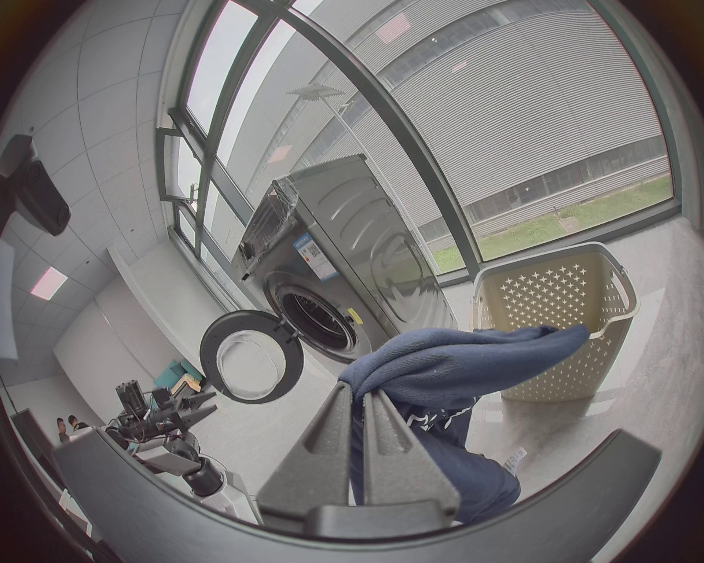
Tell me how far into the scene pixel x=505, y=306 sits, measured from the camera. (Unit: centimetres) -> Roughly 50.4 centimetres.
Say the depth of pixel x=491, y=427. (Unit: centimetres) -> Around 39.6 centimetres.
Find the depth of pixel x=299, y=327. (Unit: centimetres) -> Roughly 75.9 centimetres from the viewpoint.
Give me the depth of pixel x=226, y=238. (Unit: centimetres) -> Its depth is about 228.5 centimetres.
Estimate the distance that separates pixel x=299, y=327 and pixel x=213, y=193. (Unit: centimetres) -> That's roughly 211.1 centimetres.
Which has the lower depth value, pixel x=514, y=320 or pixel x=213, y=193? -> Pixel x=514, y=320, it seems.
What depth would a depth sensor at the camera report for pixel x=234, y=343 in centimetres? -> About 68.1 centimetres from the camera.
